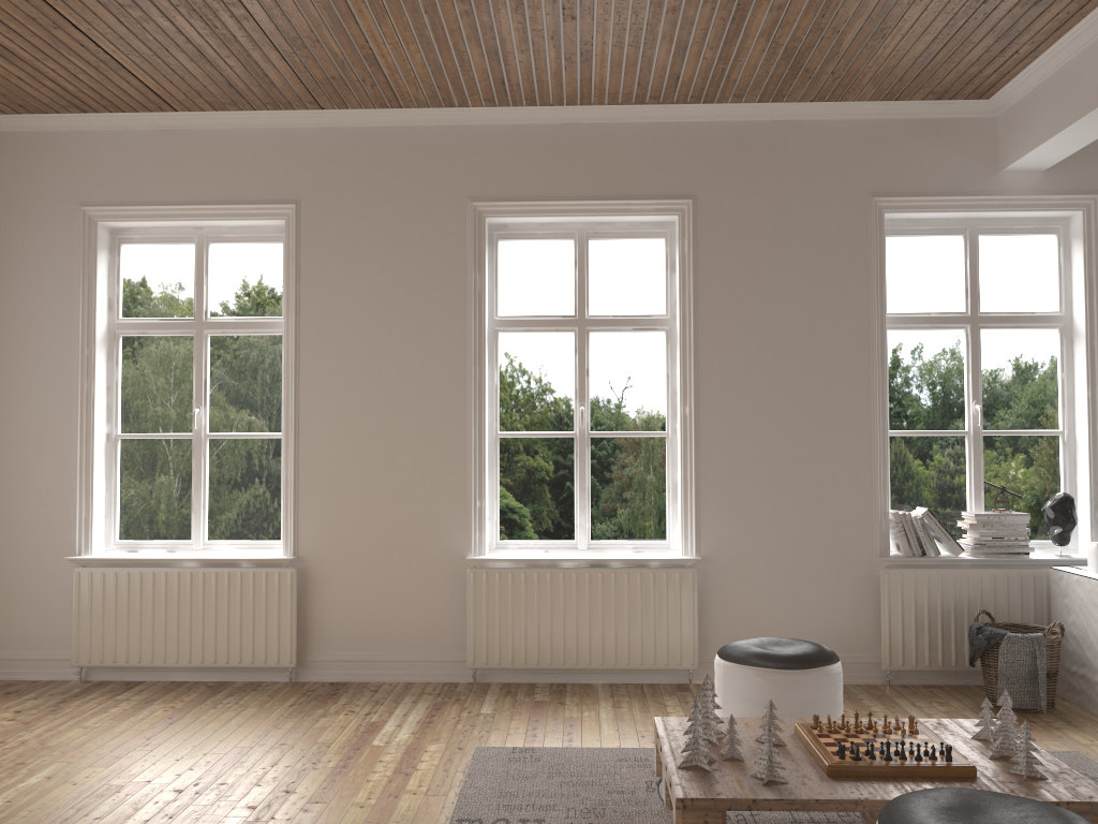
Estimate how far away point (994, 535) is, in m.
5.080
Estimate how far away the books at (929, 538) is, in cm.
510.4
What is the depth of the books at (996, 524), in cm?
511.1
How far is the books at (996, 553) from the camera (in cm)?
508.0
